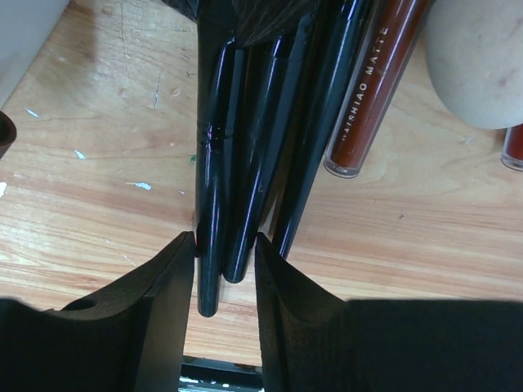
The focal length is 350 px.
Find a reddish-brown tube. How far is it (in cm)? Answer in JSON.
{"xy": [341, 154], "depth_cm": 12.3}
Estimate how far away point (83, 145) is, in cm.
13.1
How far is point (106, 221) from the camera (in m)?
0.156
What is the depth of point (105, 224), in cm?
15.7
